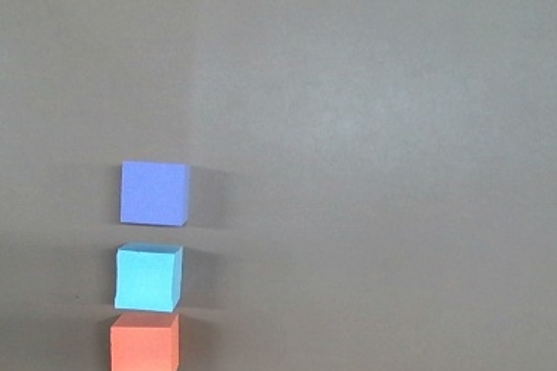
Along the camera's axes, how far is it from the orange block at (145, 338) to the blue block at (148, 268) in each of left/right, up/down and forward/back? 0.5 cm to the right; 7.2 cm up; 0.8 cm back
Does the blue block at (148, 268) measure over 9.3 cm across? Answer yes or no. No
